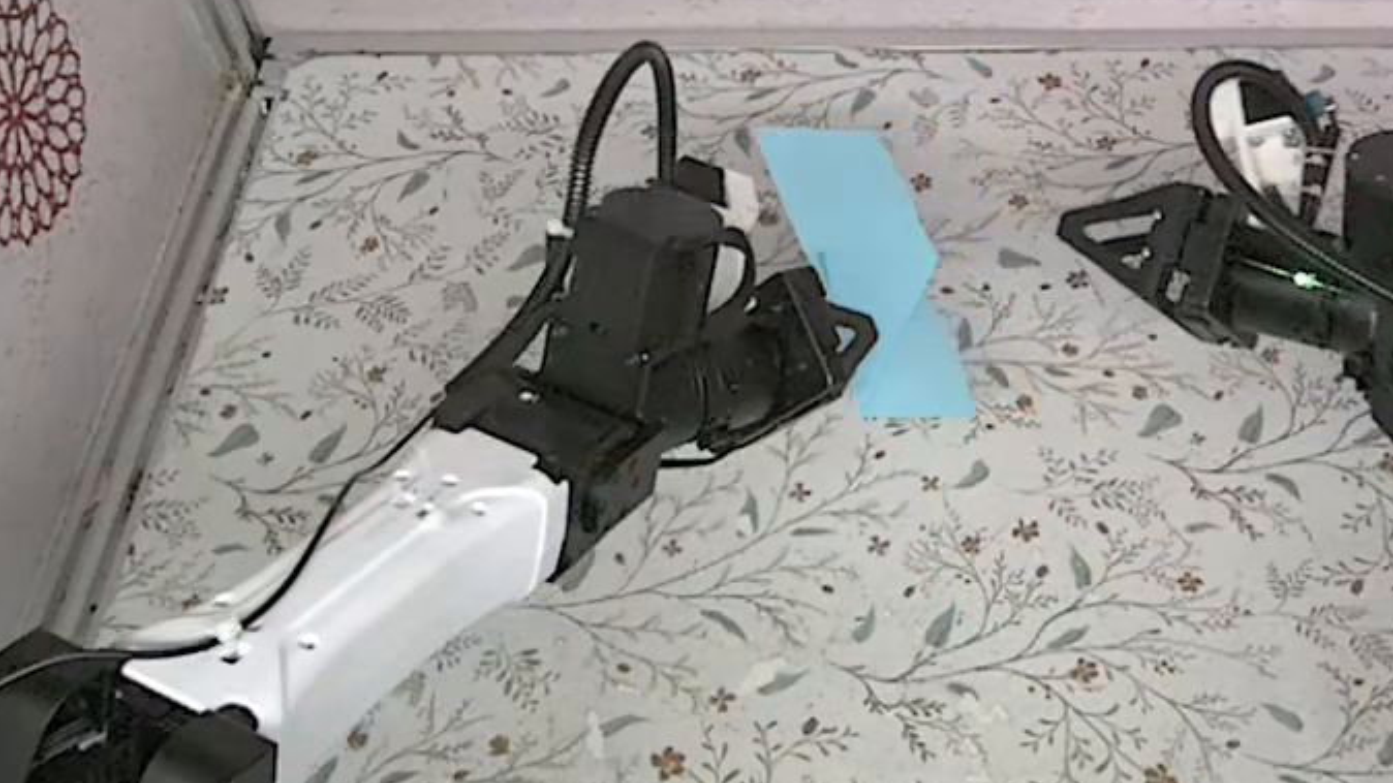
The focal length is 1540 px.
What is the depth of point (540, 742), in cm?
88.3
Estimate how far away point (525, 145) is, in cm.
117.4
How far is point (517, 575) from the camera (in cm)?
60.3
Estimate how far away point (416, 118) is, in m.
1.191
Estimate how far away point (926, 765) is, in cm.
87.7
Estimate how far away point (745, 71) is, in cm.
122.6
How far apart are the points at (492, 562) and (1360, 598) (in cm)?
57.7
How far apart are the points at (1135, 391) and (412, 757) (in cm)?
50.1
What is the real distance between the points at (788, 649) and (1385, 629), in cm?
36.0
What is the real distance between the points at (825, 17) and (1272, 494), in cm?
54.0
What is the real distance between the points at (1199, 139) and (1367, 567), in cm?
36.1
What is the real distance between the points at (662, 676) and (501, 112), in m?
0.479
